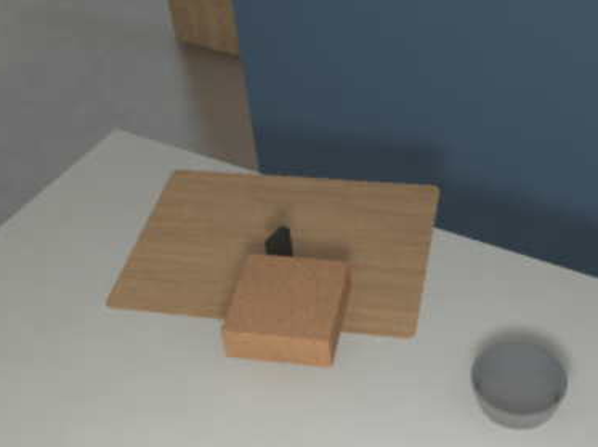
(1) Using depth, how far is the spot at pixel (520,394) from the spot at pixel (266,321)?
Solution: About 0.290m.
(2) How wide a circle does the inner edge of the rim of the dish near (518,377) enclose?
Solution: About 0.095m.
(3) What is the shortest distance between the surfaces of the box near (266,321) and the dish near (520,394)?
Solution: About 0.156m.
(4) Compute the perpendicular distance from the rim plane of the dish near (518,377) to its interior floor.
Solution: About 0.032m.
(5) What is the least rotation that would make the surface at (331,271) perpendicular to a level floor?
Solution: About 90°.
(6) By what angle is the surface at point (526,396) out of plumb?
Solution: About 90°.
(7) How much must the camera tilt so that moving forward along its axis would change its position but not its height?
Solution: About 41°.
